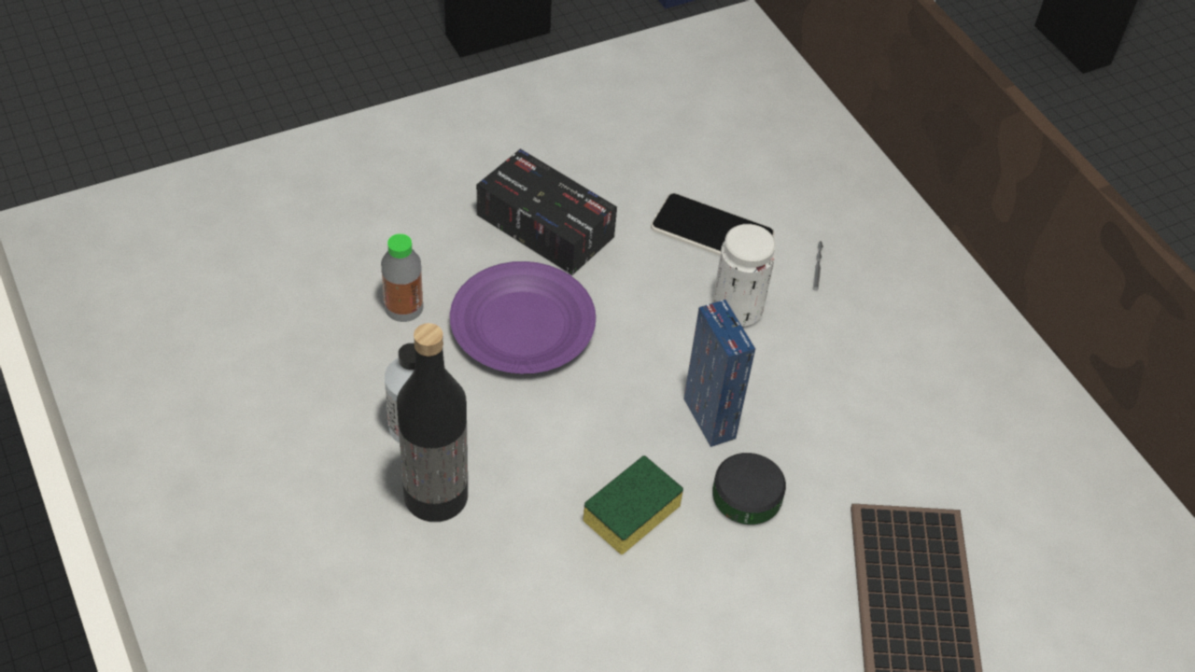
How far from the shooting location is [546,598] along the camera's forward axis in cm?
171.8

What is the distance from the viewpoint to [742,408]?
5.978ft

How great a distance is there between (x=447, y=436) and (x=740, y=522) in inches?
14.81

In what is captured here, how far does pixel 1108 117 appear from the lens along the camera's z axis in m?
3.418

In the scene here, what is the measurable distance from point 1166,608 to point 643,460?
2.057 ft

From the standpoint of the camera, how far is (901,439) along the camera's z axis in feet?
6.190

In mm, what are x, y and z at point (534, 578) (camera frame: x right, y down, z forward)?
(-72, 276, 1733)

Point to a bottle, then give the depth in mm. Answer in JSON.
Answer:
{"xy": [432, 433], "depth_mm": 1635}

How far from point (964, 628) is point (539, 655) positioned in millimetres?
478

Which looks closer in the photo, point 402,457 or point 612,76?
point 402,457

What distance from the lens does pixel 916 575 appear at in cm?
174.4

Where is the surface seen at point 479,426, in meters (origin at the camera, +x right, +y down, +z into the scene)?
(-0.145, 0.111, 1.863)

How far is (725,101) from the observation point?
226.3 cm

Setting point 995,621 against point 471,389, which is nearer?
point 995,621

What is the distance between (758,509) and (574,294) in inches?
15.77

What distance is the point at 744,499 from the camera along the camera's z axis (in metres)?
1.775

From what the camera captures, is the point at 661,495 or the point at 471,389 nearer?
the point at 661,495

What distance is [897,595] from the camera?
172.6 cm
